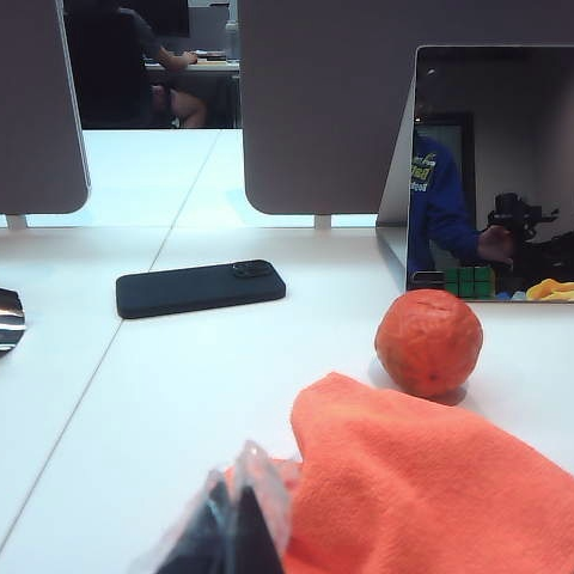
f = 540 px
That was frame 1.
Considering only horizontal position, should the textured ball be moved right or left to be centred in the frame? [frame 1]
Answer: left
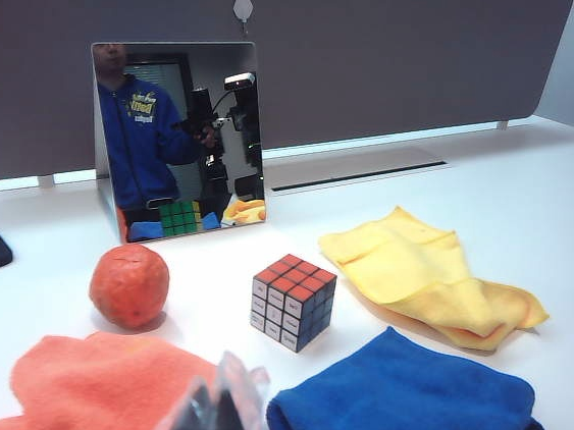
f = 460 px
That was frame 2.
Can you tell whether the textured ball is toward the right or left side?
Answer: left
